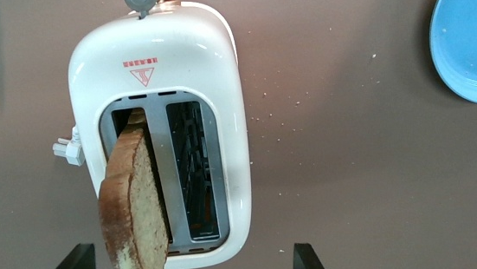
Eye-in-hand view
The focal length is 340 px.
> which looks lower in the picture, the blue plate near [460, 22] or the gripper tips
the gripper tips
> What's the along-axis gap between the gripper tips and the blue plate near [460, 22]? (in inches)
8.9 in
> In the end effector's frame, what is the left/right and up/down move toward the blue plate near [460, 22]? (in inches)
11.3 in to the right, then 6.2 in up
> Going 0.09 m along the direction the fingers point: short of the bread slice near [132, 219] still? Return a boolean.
false
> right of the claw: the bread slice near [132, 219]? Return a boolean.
false
